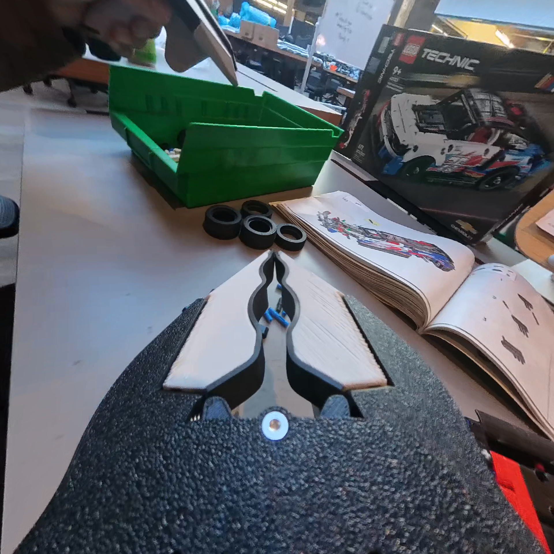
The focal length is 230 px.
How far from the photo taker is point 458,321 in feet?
0.761

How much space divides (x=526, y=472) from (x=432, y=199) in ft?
1.631

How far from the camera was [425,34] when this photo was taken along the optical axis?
453mm

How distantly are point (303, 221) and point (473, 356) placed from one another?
0.780ft

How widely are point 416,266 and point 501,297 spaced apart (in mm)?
102

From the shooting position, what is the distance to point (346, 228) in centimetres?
34.3

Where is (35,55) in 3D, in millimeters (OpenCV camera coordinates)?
(-243, -223, 234)

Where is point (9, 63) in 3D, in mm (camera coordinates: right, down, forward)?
(-263, -211, 229)

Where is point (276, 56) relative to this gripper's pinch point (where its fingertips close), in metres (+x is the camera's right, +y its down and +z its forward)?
(-0.008, -2.521, 2.522)

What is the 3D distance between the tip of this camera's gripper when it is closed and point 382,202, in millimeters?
431

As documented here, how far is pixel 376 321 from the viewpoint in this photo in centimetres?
8.5

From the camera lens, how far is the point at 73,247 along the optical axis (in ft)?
0.712

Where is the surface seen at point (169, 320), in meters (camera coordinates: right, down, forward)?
(-0.088, 0.036, 0.191)

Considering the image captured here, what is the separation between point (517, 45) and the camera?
4916 mm

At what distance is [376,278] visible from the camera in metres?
0.265

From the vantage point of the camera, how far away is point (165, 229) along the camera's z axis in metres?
0.266

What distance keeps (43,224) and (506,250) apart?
0.744m

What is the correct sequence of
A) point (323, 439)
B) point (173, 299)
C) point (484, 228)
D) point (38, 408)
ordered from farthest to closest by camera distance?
point (484, 228) > point (173, 299) > point (38, 408) > point (323, 439)

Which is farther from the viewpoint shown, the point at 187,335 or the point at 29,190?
the point at 29,190

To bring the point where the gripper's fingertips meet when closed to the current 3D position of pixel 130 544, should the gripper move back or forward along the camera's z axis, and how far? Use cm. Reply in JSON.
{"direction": "back", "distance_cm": 11.6}

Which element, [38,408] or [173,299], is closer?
[38,408]

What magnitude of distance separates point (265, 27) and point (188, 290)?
3361 mm

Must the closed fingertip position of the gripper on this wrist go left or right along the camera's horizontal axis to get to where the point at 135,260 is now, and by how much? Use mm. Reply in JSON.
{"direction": "left", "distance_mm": 136}

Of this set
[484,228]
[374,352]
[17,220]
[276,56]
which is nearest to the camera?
[374,352]

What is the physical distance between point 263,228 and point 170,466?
272 millimetres

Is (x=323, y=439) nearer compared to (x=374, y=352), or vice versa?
(x=323, y=439)

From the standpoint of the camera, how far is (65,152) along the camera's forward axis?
32.2 centimetres
